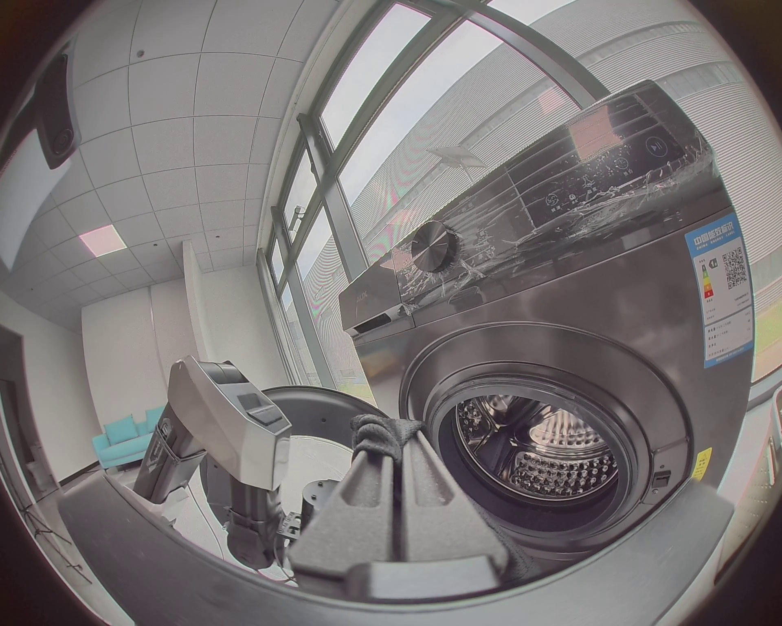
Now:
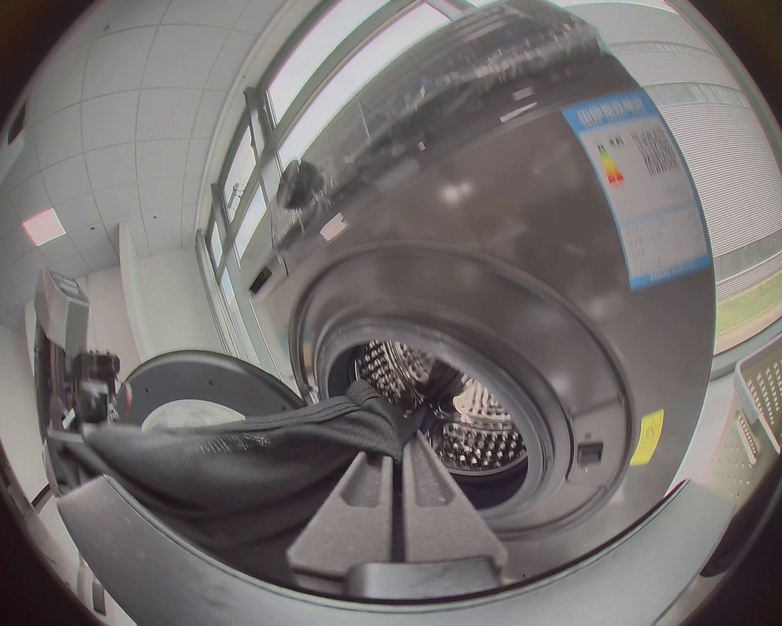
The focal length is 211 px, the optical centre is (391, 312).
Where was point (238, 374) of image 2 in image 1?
[348, 410]
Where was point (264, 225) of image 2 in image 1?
[381, 273]
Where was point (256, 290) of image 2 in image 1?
[364, 331]
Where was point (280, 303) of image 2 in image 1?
[396, 347]
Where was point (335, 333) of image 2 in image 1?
[459, 384]
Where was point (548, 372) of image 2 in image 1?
[644, 422]
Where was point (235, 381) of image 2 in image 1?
[346, 417]
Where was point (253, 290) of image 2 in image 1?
[359, 330]
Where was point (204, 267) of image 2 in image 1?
[265, 283]
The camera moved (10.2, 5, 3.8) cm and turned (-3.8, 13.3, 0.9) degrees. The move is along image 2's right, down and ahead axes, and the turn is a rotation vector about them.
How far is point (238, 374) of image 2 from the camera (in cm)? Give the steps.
Same point in image 1: (348, 410)
Lens distortion: too large to triangulate
Estimated depth ≈ 29.3 cm
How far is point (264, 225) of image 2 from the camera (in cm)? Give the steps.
Same point in image 1: (381, 273)
Lens distortion: too large to triangulate
Estimated depth ≈ 28.2 cm
